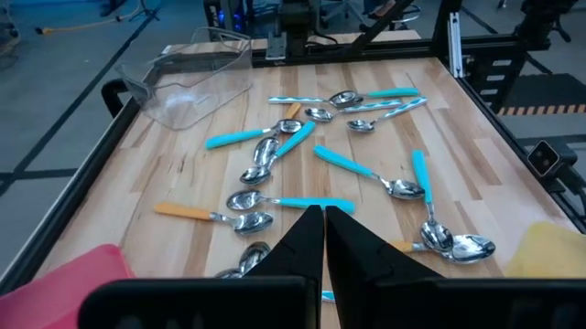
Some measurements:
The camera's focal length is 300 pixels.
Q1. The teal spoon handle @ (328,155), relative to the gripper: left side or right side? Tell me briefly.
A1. The answer is right.

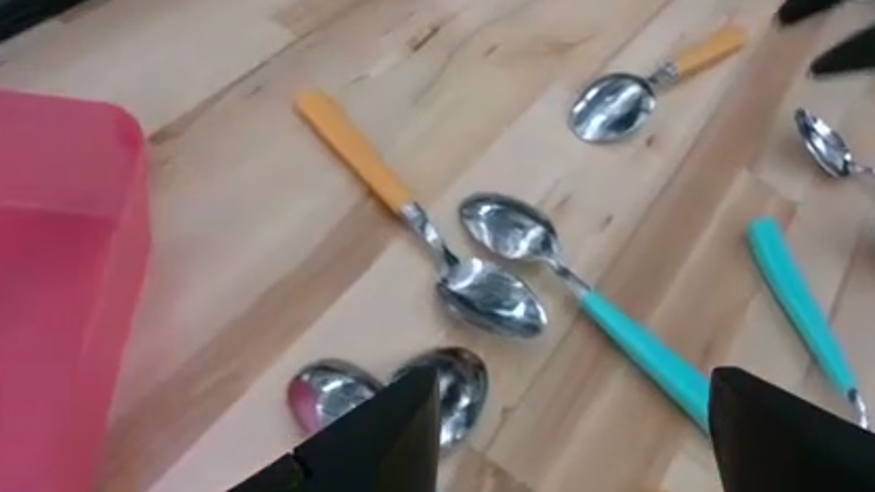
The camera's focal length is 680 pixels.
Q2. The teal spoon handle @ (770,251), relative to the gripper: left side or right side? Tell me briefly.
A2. The answer is right.

